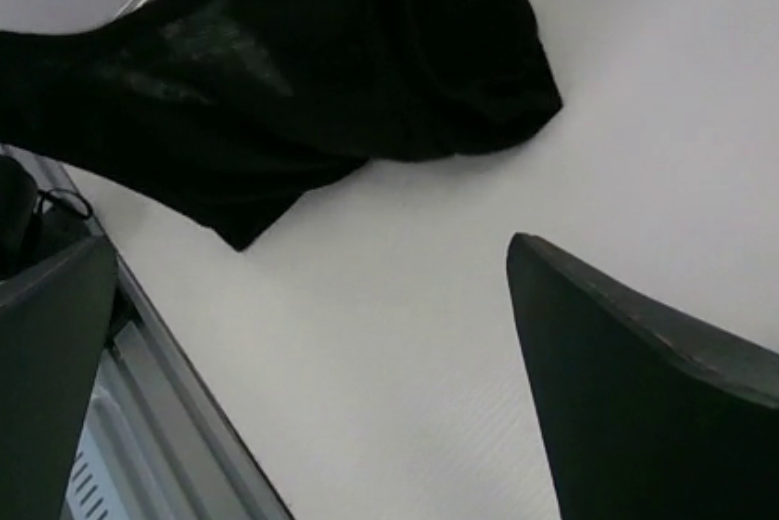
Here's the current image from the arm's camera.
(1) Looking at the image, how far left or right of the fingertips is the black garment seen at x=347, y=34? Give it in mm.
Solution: 18 millimetres to the right
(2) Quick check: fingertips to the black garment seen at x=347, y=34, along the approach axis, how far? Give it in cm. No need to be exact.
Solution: 21 centimetres
